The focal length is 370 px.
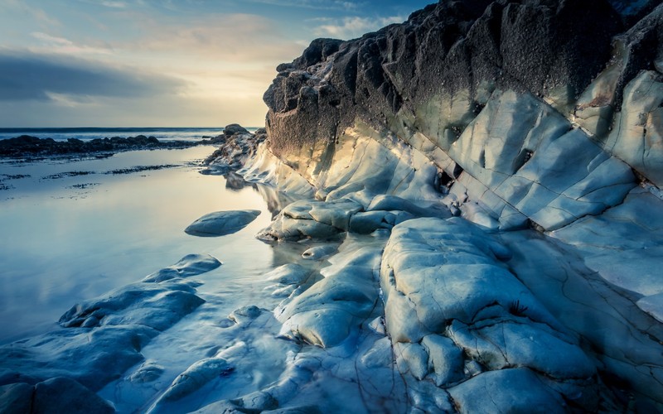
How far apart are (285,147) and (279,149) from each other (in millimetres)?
524

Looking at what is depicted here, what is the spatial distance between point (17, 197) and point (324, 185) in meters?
9.49

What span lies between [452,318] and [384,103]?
6.93 meters

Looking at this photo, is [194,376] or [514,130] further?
[514,130]

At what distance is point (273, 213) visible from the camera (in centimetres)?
1015

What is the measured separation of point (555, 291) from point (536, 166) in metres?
2.67

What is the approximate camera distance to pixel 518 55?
659 cm

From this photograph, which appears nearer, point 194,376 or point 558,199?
point 194,376

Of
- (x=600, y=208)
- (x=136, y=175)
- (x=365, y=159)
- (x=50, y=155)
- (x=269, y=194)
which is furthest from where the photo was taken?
(x=50, y=155)

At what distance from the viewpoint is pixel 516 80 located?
21.8 ft

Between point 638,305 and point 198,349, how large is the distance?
4.53 m

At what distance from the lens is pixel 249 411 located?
2.81 meters

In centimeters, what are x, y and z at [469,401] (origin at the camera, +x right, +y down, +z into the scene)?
(105, 149, 283)

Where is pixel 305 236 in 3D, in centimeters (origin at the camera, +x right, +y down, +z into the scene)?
(-52, 59, 743)

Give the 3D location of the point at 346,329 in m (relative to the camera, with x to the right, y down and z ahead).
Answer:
(0.16, 1.30, 3.91)

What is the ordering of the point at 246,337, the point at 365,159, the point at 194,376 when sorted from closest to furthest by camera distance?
1. the point at 194,376
2. the point at 246,337
3. the point at 365,159

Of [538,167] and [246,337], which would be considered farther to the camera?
[538,167]

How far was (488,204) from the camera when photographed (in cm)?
673

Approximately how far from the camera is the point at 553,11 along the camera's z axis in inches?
239

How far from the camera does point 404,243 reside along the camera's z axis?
16.1ft

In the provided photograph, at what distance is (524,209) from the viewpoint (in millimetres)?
6098

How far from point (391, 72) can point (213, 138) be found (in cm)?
3926

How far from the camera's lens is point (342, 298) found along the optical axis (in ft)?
14.3
